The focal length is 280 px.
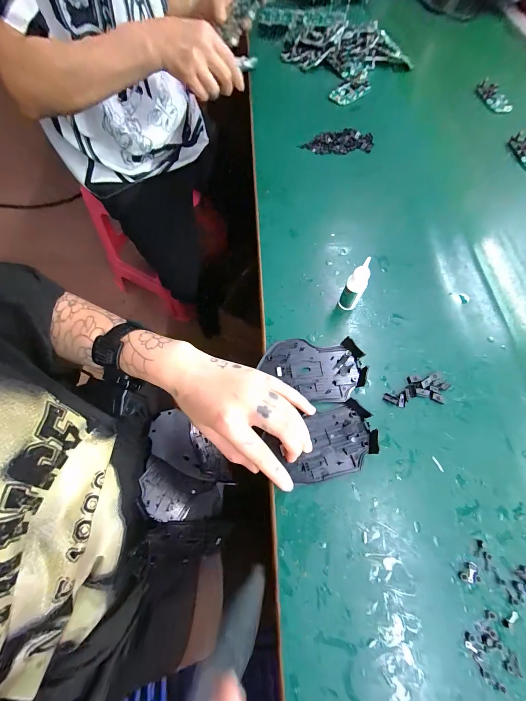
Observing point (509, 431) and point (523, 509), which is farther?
point (509, 431)

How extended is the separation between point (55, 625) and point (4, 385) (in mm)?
209

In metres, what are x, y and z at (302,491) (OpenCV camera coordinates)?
(0.037, 0.133, 0.260)

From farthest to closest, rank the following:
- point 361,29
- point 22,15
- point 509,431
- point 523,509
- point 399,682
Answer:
point 361,29 > point 22,15 > point 509,431 > point 523,509 > point 399,682

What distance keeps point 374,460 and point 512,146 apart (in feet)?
2.095

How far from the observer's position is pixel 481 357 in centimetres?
33.0

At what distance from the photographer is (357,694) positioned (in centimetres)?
20.1

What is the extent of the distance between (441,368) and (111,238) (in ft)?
3.619

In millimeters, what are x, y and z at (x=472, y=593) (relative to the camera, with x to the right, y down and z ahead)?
(176, 205, 229)

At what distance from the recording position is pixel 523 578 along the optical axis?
23.4cm

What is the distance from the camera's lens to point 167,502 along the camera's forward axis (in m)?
0.316

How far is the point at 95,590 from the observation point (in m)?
0.261

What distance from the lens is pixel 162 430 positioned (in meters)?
0.349

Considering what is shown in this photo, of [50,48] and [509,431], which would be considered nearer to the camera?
[509,431]

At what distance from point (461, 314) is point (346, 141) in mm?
358

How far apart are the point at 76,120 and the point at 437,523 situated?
903mm

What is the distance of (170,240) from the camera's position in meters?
0.784

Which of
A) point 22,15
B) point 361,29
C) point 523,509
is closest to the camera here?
point 523,509

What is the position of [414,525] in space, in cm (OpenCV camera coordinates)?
(13.9, 16.0, 25.2)

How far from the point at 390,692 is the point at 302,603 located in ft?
0.271

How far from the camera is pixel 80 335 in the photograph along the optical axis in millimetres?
310

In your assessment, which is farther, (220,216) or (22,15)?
(220,216)

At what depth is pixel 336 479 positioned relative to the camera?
26.5cm
